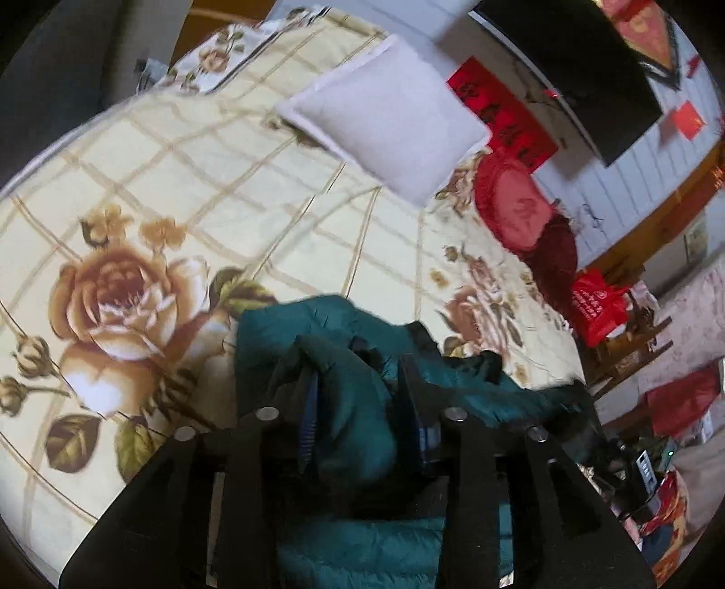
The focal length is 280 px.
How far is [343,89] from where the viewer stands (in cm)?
44.7

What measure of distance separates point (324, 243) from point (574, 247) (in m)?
1.286

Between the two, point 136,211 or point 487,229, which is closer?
point 136,211

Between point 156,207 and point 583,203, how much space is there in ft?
4.647

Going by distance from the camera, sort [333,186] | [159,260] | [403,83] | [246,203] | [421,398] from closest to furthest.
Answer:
[421,398]
[159,260]
[246,203]
[333,186]
[403,83]

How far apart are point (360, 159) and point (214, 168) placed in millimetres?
308

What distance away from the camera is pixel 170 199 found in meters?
0.250

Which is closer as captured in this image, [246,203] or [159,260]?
[159,260]

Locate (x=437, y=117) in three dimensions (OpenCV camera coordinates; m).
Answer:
(0.180, -0.407, 0.523)

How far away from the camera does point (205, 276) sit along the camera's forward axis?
23.9cm

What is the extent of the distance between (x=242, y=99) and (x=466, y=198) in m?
0.727

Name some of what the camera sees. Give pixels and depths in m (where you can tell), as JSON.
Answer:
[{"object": "cream floral bedspread", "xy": [190, 190], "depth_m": 0.272}, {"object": "dark teal quilted jacket", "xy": [345, 372]}, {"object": "white pillow", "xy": [385, 113], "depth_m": 0.483}, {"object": "black panel", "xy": [571, 59]}]

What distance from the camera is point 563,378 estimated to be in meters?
0.587

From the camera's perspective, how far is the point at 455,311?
1.429ft

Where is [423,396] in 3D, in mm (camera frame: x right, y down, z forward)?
(22, 35, 90)

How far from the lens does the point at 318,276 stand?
31.7 centimetres

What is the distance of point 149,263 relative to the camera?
0.689 ft

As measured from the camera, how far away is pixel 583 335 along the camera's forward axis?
100.6 centimetres
